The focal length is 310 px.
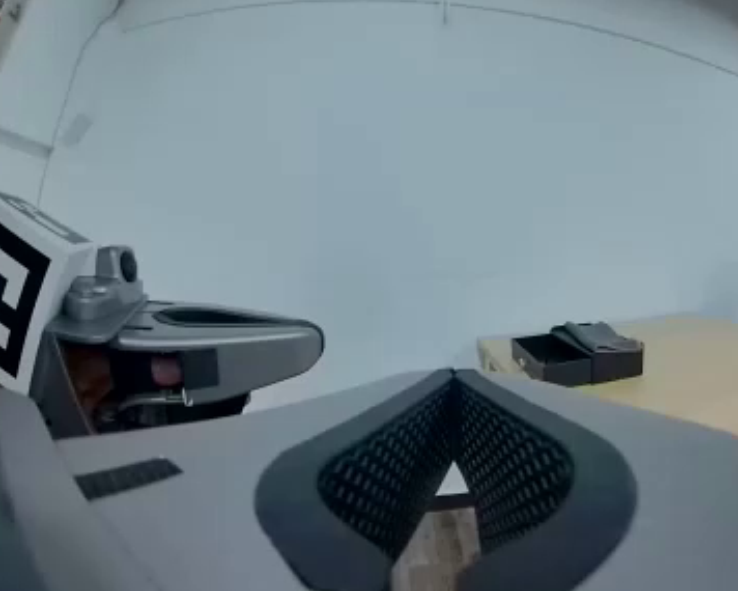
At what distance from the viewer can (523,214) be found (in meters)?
1.006

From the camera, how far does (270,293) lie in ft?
3.856

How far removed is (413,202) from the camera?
1054 mm

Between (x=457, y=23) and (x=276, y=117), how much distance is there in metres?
0.820

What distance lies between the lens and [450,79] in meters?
0.962

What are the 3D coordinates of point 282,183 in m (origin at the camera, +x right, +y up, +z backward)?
(-0.324, 0.387, -1.111)

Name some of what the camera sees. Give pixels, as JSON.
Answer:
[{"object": "black drawer box", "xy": [575, 355]}]

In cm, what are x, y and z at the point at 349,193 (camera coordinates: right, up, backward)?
(-7.9, 34.9, -108.1)

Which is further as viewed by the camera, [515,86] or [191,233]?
[191,233]

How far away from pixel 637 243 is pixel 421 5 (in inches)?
54.10

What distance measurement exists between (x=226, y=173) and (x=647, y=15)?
217.4cm

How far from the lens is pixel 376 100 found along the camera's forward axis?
101.5 cm

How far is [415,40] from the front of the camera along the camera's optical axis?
0.954 metres

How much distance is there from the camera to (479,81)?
0.947 m

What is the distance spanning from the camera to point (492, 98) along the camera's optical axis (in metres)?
0.951

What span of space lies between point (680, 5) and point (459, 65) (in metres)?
1.587
